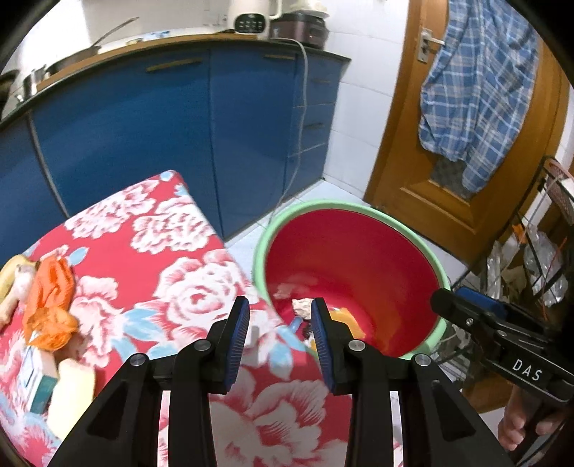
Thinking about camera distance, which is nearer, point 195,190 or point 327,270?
point 327,270

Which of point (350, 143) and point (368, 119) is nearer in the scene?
point (368, 119)

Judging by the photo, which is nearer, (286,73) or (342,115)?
(286,73)

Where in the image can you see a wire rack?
(538,252)

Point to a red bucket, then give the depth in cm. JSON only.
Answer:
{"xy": [359, 259], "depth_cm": 37.2}

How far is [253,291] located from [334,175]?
1.236 metres

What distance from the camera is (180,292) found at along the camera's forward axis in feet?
0.618

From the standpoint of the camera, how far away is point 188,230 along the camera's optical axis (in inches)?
9.51

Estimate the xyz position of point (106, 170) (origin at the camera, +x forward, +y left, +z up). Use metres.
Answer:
(0.376, 0.415, 0.178)

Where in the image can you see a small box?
[36,377]

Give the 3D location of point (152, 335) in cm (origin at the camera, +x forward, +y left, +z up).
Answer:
(15.6, 11.2, -7.7)

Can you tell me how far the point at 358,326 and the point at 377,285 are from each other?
4.26 inches

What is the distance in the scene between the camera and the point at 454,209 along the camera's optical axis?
850mm

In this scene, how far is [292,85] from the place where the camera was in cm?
68.3

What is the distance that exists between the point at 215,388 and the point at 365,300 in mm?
405

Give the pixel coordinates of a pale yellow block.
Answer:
(70, 392)

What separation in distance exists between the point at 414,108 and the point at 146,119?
995mm

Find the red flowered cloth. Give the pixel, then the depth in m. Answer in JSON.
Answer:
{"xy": [187, 287], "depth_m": 0.192}

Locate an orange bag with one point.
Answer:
(50, 298)

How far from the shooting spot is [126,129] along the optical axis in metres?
0.366

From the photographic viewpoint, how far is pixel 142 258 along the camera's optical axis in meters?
0.209

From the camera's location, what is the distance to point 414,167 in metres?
0.880

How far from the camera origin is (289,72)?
63.1 centimetres
